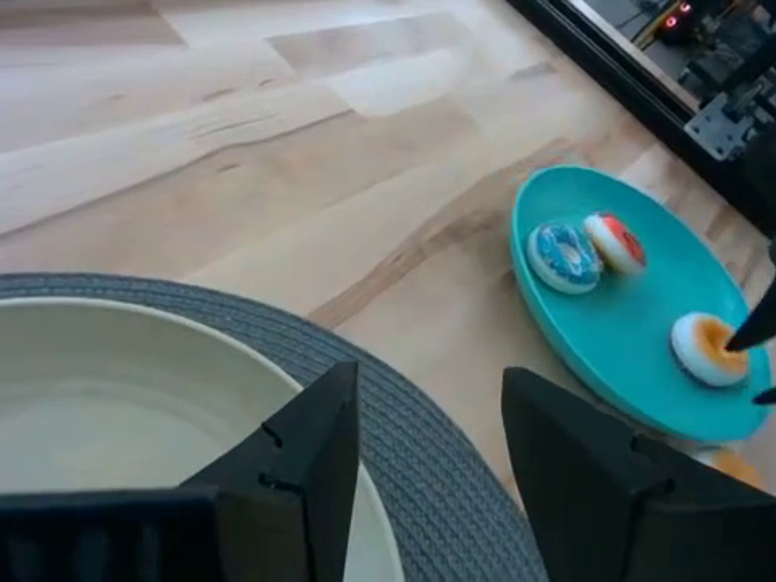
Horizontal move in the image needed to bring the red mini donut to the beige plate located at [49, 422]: left.
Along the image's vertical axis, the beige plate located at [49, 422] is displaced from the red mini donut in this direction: down.
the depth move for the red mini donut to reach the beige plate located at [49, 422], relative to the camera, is closer
